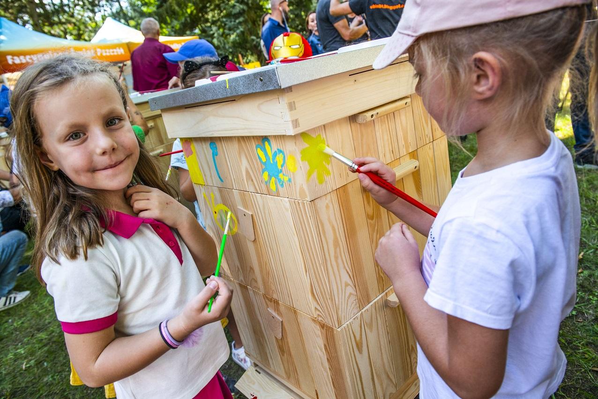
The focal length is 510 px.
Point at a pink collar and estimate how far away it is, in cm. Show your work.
Location: (133, 225)
Opposite edges: (100, 219), (180, 246)
Span in the image = sqrt((180 - 100)^2 + (246 - 219)^2) = 84 px
Real span: about 13.4 cm
Distance = focal length * real span / span in the image = 510 * 13.4 / 84 = 81.4 cm
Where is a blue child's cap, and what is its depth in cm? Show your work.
Location: (192, 51)
Opposite edges: (164, 56), (213, 47)
Span in the image = sqrt((213 - 164)^2 + (56 - 47)^2) = 50 px
Real span: about 17.8 cm
Distance = focal length * real span / span in the image = 510 * 17.8 / 50 = 181.6 cm
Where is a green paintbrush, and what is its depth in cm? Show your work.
Location: (219, 258)
Opposite edges: (208, 312), (229, 210)
Span in the image = sqrt((229 - 208)^2 + (312 - 210)^2) = 104 px
Real span: about 17.0 cm
Distance = focal length * real span / span in the image = 510 * 17.0 / 104 = 83.4 cm
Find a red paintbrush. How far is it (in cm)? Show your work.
Location: (378, 180)
Opposite edges: (319, 145), (437, 214)
Span in the image = sqrt((437 - 319)^2 + (214 - 145)^2) = 137 px
Real span: about 21.5 cm
Distance = focal length * real span / span in the image = 510 * 21.5 / 137 = 80.0 cm
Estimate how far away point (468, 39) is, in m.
0.59
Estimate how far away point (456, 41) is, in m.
0.60
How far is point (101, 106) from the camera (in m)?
0.78
